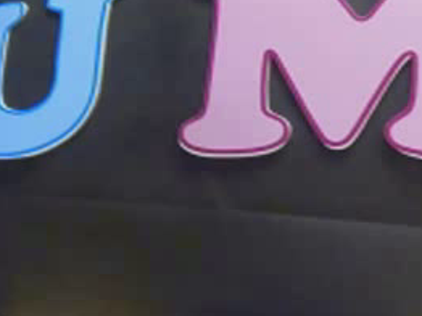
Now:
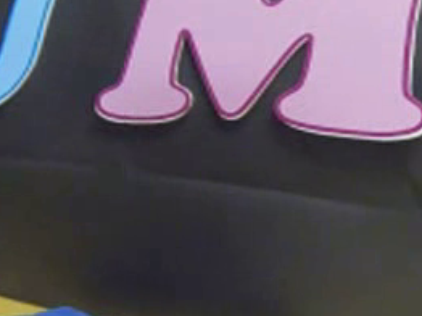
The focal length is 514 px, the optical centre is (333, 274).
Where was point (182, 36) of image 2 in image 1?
[268, 57]
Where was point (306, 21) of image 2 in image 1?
[405, 37]
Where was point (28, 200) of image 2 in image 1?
[109, 242]
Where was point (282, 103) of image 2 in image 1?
[393, 129]
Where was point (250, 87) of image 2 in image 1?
[355, 112]
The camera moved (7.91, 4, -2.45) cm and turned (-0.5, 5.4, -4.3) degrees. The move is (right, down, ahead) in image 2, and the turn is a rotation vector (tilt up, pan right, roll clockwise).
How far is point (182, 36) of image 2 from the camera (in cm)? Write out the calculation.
Match in image 1: (268, 57)
Lens distortion: too large to triangulate
Depth by eye ≈ 53.5 cm
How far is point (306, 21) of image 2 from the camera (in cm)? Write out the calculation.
Match in image 1: (405, 37)
Lens distortion: too large to triangulate
Depth by eye ≈ 50.9 cm
